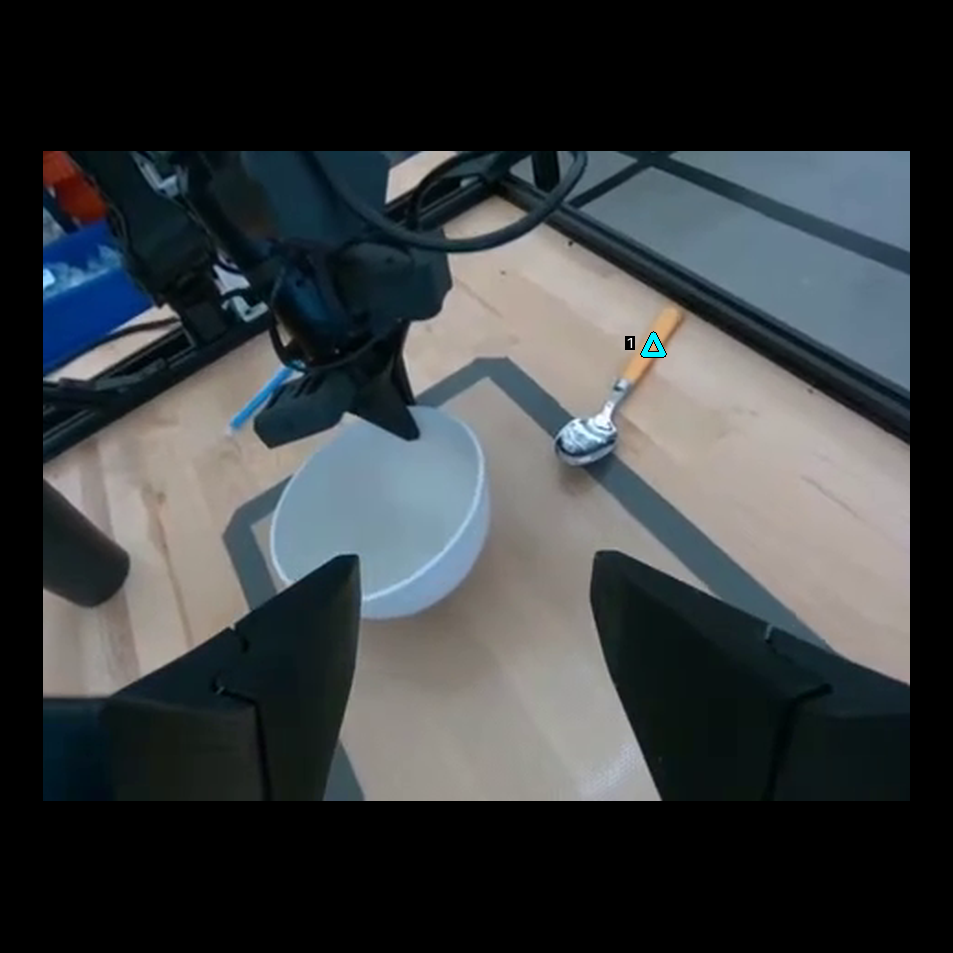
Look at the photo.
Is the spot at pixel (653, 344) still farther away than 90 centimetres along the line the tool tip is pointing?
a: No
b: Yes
a
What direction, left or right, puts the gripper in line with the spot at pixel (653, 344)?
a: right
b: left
a
